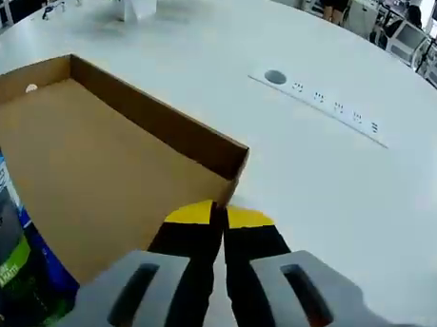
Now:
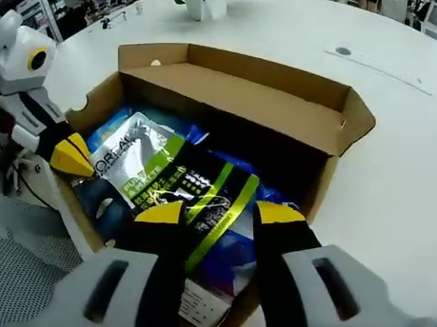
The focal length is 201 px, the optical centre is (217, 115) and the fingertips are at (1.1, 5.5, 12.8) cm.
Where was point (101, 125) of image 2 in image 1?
out of view
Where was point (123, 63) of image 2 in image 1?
out of view
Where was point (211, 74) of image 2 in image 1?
[86, 103]
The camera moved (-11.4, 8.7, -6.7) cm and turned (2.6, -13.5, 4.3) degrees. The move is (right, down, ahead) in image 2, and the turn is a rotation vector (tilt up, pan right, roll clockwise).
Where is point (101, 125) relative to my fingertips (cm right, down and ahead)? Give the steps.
Match in image 1: out of view, so can't triangulate
Depth by eye ≈ 26.7 cm
Right of the camera ≈ -17.6 cm
Down from the camera ≈ 1.6 cm
Offset = (right, down, depth) − fingertips = (-17.6, 1.6, 26.7) − (1.1, 5.5, 12.8) = (-18.7, -3.9, 13.9) cm
Would the fingertips close on that exact spot? no
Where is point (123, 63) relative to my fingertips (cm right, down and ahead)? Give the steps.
Match in image 1: out of view, so can't triangulate
Depth by eye ≈ 27.2 cm
Right of the camera ≈ -14.3 cm
Down from the camera ≈ -7.9 cm
Offset = (right, down, depth) − fingertips = (-14.3, -7.9, 27.2) − (1.1, 5.5, 12.8) = (-15.4, -13.4, 14.4) cm
Would the fingertips close on that exact spot? no
